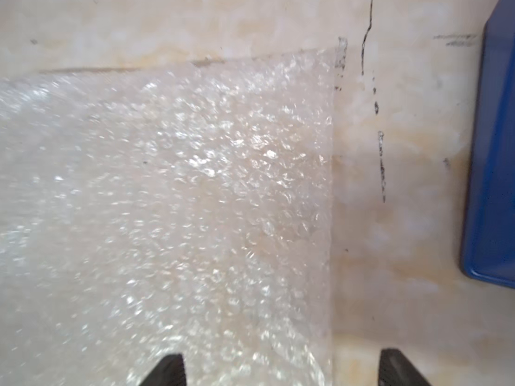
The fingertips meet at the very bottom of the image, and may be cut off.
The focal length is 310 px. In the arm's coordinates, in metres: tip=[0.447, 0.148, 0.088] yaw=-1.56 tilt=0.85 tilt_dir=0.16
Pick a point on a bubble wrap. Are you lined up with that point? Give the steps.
Bubble wrap: at (124, 228)
Where the gripper would land if lowered straight down: (303, 360)
Offset right in the picture: about -0.114 m
Offset up in the picture: about 0.070 m
Picture right, in the arm's axes = (cos(yaw), sin(yaw)) = (cos(-1.56), sin(-1.56)) = (0.011, -1.000)
Picture up, in the arm's axes = (-sin(yaw), cos(yaw)) = (1.000, 0.011)
Move = offset right * picture right + offset up * picture up = -0.114 * (0.011, -1.000) + 0.070 * (1.000, 0.011) = (0.069, 0.115) m
Goal = tip + move = (0.447, 0.148) + (0.069, 0.115) = (0.516, 0.263) m
Length of the move = sqrt(0.069^2 + 0.115^2) = 0.134 m
Lined up (within 0.02 m)? 0.134 >= 0.02, so no
